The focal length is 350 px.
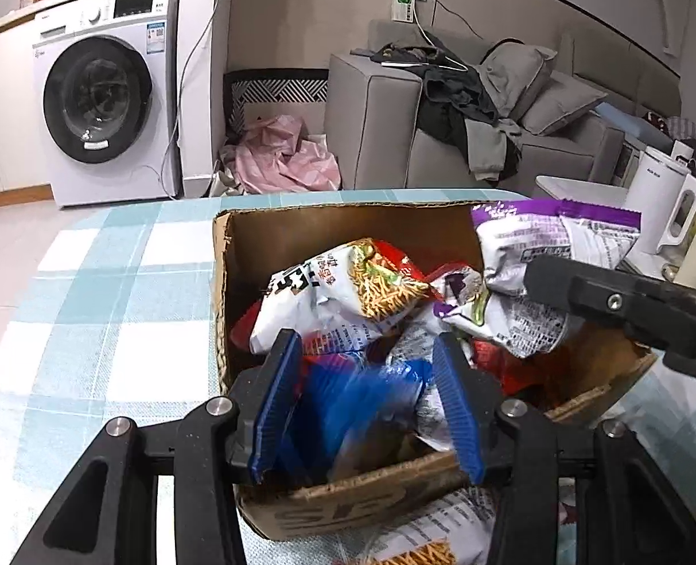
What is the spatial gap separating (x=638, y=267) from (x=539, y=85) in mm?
1544

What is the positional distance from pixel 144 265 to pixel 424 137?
4.783 ft

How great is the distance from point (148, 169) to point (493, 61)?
7.159 feet

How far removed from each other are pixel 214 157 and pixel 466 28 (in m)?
1.994

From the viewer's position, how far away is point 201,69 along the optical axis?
1402 mm

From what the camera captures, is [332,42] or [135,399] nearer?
[135,399]

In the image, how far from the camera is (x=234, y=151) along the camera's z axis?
6.103ft

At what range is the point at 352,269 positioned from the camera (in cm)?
21.0

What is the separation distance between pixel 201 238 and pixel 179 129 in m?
1.501

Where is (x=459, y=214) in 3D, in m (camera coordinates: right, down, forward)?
(0.092, -0.055, 0.278)

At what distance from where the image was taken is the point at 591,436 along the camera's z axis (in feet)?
0.216

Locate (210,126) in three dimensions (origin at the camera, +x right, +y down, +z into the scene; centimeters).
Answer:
(-72.6, -79.1, 161.6)

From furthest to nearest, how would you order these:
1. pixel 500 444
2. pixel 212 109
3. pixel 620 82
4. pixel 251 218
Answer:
1. pixel 620 82
2. pixel 212 109
3. pixel 251 218
4. pixel 500 444

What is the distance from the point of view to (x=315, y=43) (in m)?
1.938

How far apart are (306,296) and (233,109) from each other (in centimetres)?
235.7

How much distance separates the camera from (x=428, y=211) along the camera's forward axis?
0.886 feet

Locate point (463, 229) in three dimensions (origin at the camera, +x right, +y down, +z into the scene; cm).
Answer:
(9.8, -4.4, 28.7)

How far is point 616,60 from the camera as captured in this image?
87.61 inches

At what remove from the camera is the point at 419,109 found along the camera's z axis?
57.04 inches

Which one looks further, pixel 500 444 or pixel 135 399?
pixel 135 399

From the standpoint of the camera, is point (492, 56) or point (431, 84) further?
point (492, 56)

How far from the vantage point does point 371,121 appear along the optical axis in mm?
1413

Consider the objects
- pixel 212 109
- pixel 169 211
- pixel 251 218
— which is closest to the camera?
pixel 251 218
